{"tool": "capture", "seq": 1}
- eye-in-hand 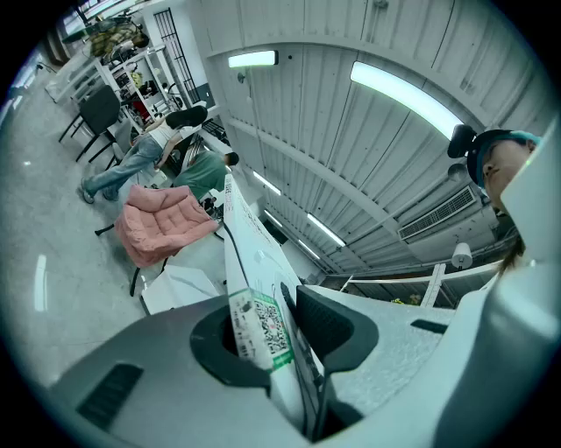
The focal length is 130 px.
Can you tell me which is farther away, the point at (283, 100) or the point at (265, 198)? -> The point at (265, 198).
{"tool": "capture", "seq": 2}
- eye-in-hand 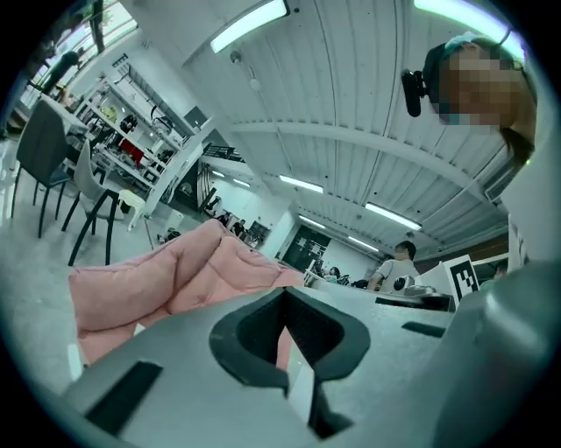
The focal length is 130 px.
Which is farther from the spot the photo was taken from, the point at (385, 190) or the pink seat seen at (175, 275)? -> The point at (385, 190).
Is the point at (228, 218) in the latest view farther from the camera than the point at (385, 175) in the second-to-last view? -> Yes.
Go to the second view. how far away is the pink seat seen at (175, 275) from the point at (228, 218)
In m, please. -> 4.64 meters.
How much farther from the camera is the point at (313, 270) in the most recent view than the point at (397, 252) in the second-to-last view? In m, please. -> 1.13 meters.
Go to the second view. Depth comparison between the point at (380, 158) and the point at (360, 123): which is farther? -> The point at (380, 158).
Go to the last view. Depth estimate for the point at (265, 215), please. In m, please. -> 4.63 meters.
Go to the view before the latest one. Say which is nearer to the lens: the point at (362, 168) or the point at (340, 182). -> The point at (362, 168).
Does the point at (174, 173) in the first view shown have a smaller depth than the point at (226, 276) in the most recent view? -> No.
